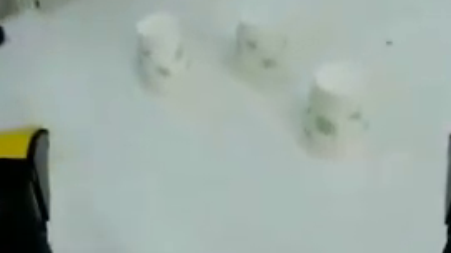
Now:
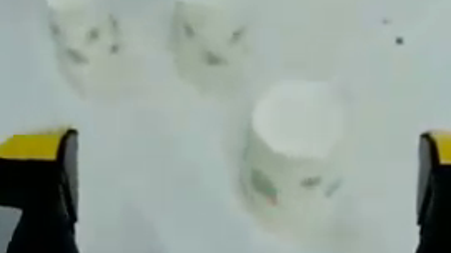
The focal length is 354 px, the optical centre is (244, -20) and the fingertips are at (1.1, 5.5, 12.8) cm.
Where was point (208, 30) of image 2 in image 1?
[266, 43]
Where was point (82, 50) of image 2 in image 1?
[168, 66]
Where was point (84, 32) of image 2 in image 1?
[172, 51]
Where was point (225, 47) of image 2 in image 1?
[278, 54]
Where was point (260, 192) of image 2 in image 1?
[325, 133]
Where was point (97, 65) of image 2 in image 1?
[177, 77]
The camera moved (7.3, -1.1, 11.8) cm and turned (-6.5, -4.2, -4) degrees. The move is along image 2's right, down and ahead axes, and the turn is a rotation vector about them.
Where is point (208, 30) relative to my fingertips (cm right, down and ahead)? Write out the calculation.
Match in image 1: (266, 43)
Lens distortion: small
Without the rotation = (266, 43) rotated by (6.5, 4.2, 4) degrees = (289, 5)
Shift in x = 289 - 208 = 81 px
Pixels from centre = 289 - 244 = 45 px
Depth = (focal length * move right - pixels from centre * move ahead) / shift = (354 * 7.3 - 45 * 11.8) / 81 = (2584.2 - 531) / 81 = 2053.2 / 81 = 25.3 cm
Right of the camera = (x - centre x) * depth / focal length = (208 - 244) * 25.3 / 354 = -2.6 cm
Down from the camera = (y - centre y) * depth / focal length = (30 - (-20)) * 25.3 / 354 = 3.6 cm
Offset = (right, down, depth) - fingertips = (-2.6, 3.6, 25.3) - (1.1, 5.5, 12.8) = (-3.7, -1.9, 12.5) cm
Between the fingers? no
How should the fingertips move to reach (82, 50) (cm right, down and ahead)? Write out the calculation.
Match in image 1: (168, 66)
Lens distortion: too large to triangulate
Depth by eye ≈ 25.7 cm
Right of the camera ≈ -13.0 cm
Down from the camera ≈ 5.6 cm
Offset = (right, down, depth) - fingertips = (-13.0, 5.6, 25.7) - (1.1, 5.5, 12.8) = (-14.1, 0.1, 12.9) cm
Between the fingers? no
